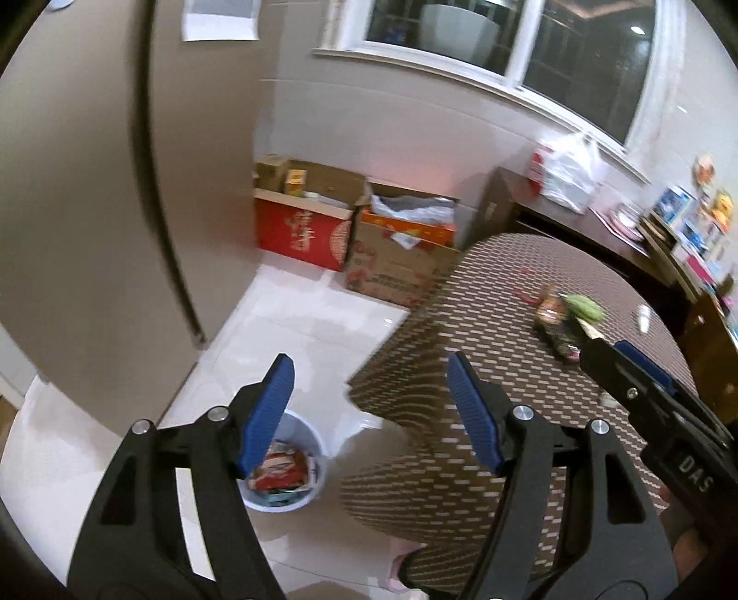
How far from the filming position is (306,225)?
1.17 meters

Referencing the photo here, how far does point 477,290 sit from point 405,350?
0.330 ft

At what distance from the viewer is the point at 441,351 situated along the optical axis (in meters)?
0.23

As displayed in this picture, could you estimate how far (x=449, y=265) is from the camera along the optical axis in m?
1.05

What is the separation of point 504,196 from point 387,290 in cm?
60.3

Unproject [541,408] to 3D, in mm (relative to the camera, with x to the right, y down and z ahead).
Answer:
(144, 105, 194)

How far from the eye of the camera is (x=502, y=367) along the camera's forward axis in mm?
220

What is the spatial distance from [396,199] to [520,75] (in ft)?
2.58

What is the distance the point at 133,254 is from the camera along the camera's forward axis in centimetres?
45.7

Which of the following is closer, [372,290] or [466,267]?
[466,267]

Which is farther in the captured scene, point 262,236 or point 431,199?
point 262,236

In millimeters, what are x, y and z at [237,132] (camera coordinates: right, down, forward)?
(-402, -457, 698)

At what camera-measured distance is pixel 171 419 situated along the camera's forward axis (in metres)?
0.67

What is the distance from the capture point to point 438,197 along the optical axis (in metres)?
1.01

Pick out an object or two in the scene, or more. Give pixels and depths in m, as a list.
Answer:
- desk [508,369]: 0.219 m
- bin [295,466]: 0.609 m

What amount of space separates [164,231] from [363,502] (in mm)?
694

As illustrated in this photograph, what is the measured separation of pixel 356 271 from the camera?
1.16 metres

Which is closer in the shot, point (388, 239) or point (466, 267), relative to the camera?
point (466, 267)
